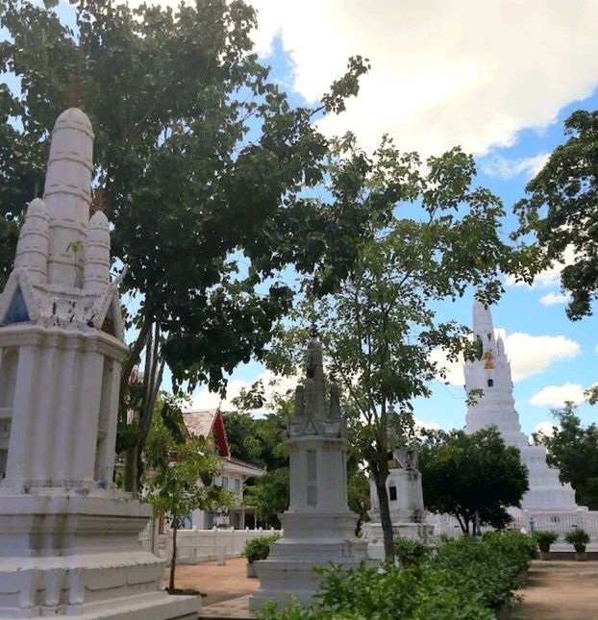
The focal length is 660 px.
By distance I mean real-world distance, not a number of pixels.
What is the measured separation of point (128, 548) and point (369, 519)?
929 inches

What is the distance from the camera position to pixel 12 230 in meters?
10.2

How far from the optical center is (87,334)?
7.51 m

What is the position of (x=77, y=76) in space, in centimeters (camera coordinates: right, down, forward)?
(-333, -352, 996)

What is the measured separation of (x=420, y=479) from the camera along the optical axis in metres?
30.2

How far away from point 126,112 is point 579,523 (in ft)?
127

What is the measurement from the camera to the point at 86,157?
28.8 feet

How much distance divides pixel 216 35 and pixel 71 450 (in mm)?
7761

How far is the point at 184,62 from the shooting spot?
445 inches

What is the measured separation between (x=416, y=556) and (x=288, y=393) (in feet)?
20.7

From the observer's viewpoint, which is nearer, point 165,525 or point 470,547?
point 470,547

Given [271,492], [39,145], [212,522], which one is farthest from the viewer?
[212,522]

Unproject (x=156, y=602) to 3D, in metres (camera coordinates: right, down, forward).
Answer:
(-1.63, 3.33, 7.52)

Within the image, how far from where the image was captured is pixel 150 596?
755 cm

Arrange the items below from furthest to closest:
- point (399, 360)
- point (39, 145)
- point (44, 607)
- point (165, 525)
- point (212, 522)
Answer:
point (212, 522) > point (165, 525) > point (399, 360) > point (39, 145) > point (44, 607)

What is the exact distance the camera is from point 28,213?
804cm

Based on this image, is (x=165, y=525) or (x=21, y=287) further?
(x=165, y=525)

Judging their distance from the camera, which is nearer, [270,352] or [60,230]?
[60,230]

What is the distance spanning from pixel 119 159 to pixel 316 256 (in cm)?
373

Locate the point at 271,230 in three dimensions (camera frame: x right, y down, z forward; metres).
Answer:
(-0.49, -1.42, 11.75)

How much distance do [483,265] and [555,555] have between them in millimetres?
27374

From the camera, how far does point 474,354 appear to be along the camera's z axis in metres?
14.0

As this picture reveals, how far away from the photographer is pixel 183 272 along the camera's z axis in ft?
37.6
